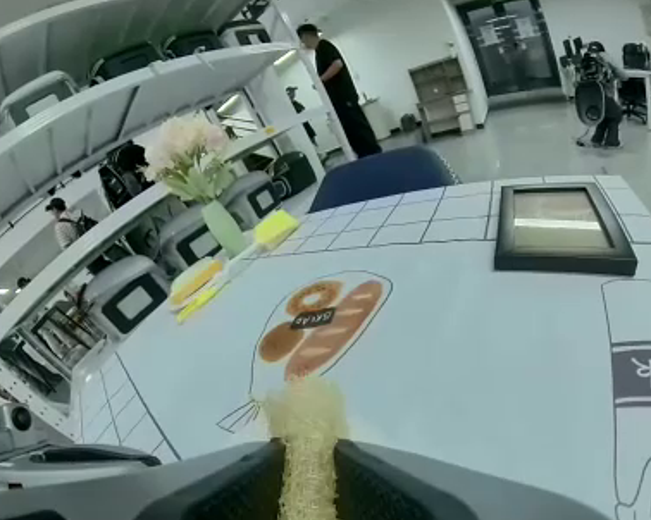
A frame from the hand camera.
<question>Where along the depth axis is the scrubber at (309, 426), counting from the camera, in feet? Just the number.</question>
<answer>0.3</answer>
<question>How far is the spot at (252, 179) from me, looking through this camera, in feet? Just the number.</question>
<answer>4.5</answer>
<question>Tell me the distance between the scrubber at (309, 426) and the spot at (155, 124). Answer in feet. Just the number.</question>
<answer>5.9</answer>
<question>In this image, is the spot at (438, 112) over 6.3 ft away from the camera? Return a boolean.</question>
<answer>True</answer>
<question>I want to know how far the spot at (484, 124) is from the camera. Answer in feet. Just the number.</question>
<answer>13.3</answer>
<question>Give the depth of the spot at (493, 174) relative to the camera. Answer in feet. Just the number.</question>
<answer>7.5</answer>
